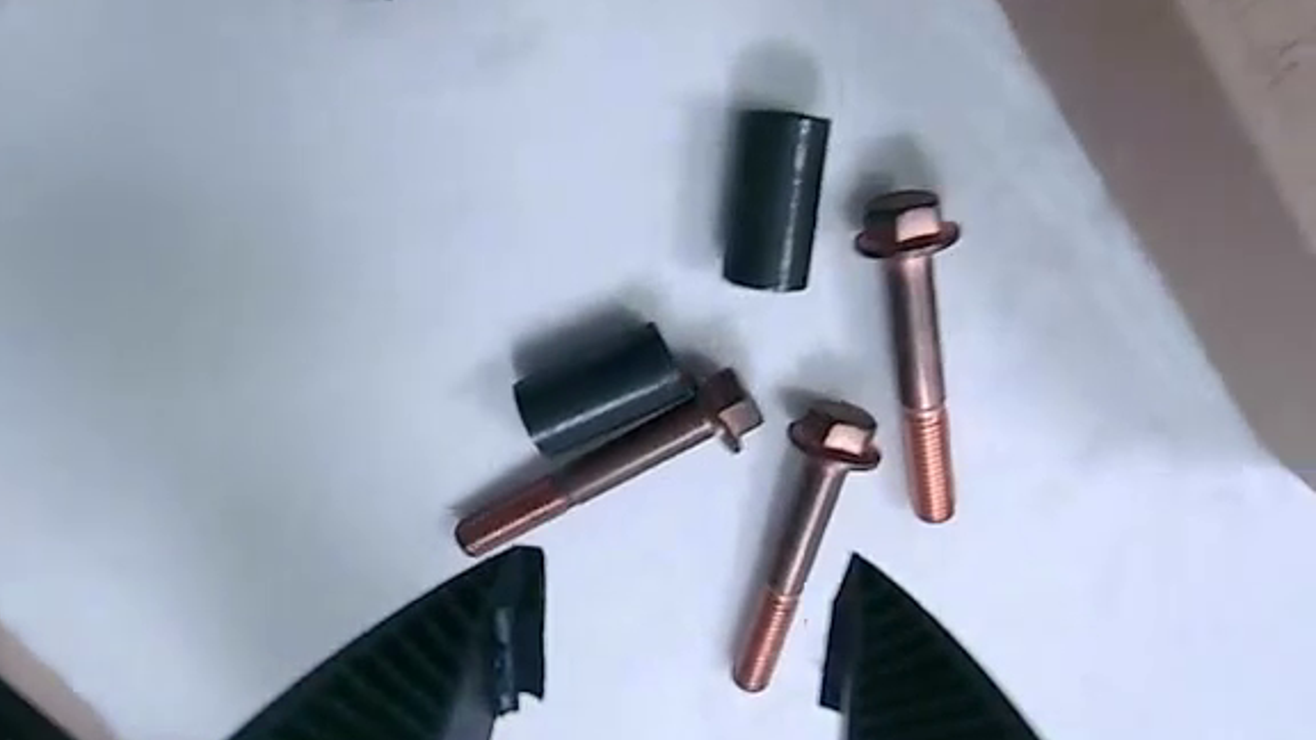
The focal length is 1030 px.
0.04 metres wide hole, the loose sleeve pass or not
True or false?
=> true
Not the pixel distance, the real one: how far is the loose sleeve seen at (777, 197) from the sleeved bolt seen at (599, 437) in m? Use a full sentence.
=> The 3D distance between the loose sleeve and the sleeved bolt comes to 0.062 metres.
How long does the loose sleeve measure from end to end in m? Use a full sentence.
=> The longest side of the loose sleeve is approximately 0.033 metres.
